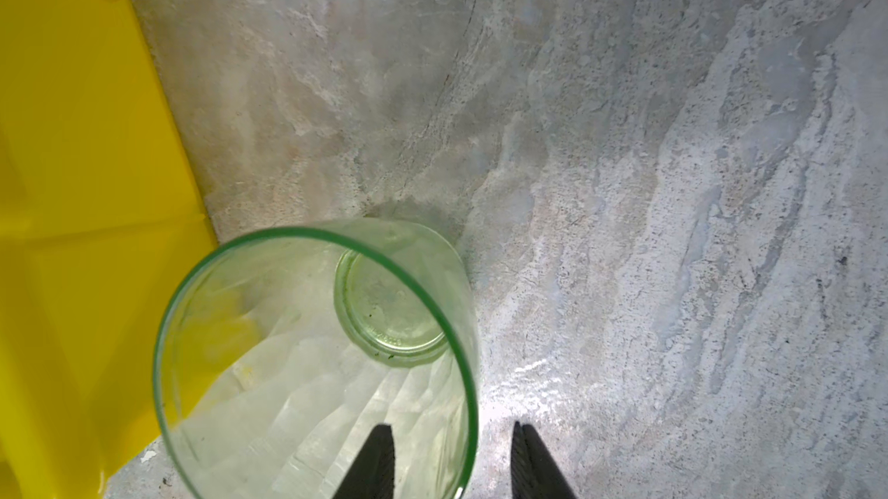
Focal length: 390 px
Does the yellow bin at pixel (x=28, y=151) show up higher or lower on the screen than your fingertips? higher
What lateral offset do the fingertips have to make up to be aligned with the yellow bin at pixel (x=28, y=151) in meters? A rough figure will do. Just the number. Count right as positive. -0.12
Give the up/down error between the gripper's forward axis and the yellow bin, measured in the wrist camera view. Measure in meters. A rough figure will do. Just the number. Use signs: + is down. -0.05
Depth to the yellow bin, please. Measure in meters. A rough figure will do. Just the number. 0.11
